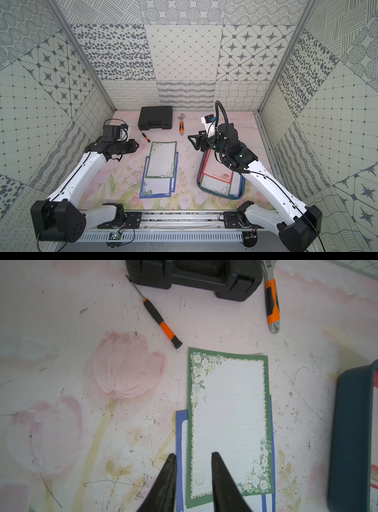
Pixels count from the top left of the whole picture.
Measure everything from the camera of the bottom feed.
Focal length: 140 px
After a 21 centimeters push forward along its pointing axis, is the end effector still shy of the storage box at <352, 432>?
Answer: No
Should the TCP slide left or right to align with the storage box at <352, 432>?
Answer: Right
